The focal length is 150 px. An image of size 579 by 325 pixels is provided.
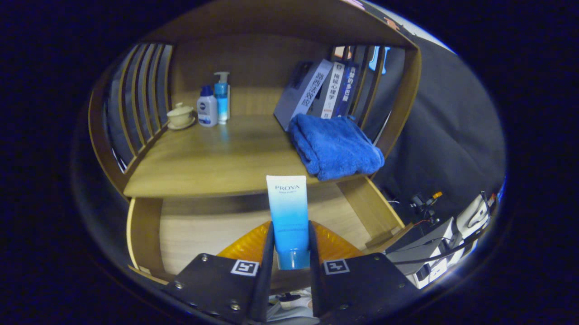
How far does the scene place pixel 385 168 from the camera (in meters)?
1.073

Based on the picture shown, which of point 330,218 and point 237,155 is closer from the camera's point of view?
point 237,155

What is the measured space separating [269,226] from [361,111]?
0.352m

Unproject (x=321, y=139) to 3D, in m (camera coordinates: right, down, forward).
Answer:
(0.050, -0.059, 0.256)

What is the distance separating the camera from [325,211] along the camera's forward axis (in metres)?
0.344

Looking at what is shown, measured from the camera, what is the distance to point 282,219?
12.2 centimetres

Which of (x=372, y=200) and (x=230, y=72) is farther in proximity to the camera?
(x=230, y=72)

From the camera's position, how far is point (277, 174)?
255 millimetres

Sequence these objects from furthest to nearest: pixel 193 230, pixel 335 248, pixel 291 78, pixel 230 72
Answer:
1. pixel 291 78
2. pixel 230 72
3. pixel 193 230
4. pixel 335 248

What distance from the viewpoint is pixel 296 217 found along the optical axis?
4.83 inches

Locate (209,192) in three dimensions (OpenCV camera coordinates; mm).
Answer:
(-129, 41, 199)

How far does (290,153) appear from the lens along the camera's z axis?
31.4 centimetres

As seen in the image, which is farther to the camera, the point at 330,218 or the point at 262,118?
the point at 262,118

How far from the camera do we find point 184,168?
0.225m

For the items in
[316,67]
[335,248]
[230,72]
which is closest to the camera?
[335,248]

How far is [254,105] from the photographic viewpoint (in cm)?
44.3

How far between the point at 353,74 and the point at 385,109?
670 millimetres

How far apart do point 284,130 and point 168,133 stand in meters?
0.350

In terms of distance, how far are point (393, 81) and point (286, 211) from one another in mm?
996

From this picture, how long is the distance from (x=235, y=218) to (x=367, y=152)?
318 millimetres

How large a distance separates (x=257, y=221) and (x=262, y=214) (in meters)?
0.024

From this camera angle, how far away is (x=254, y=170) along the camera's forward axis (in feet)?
0.835

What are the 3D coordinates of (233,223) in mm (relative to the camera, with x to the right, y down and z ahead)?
(-130, 137, 281)
